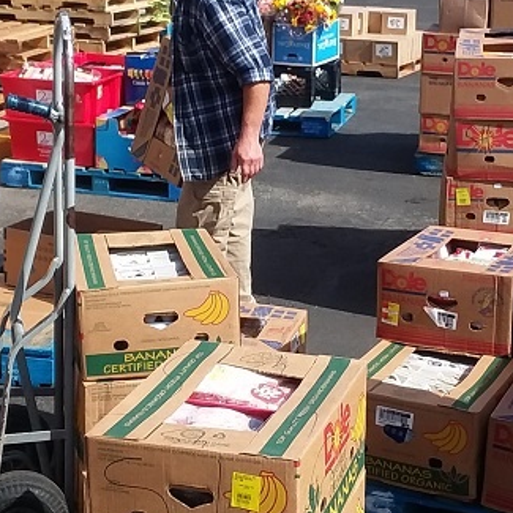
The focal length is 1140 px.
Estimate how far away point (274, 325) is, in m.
4.891
